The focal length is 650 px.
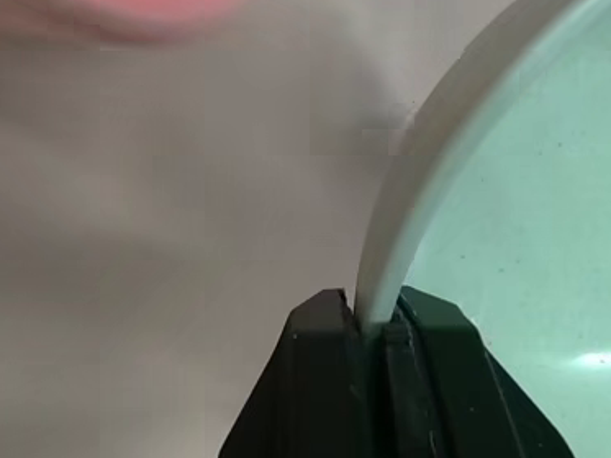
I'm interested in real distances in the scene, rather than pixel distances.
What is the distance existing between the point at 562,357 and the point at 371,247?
0.069 metres

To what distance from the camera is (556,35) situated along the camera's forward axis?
0.065 meters

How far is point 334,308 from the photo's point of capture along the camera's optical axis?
8.3 centimetres

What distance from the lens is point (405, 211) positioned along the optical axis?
0.256ft

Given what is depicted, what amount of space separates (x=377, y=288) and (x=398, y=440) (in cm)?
2.1

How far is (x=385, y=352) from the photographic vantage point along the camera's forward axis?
3.03 inches

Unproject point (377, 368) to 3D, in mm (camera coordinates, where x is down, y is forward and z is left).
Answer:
(17, 80, -9)

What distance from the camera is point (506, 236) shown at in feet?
0.391

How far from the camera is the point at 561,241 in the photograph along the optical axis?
0.124 meters

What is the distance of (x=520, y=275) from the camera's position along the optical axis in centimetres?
12.4

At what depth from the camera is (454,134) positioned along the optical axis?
2.88 inches

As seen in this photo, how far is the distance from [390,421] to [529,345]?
71 mm

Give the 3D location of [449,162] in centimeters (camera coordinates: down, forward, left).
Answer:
(-0.8, 7.4, -1.6)

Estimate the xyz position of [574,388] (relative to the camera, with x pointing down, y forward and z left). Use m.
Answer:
(0.034, 0.135, -0.057)

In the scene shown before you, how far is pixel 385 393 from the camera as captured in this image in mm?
73
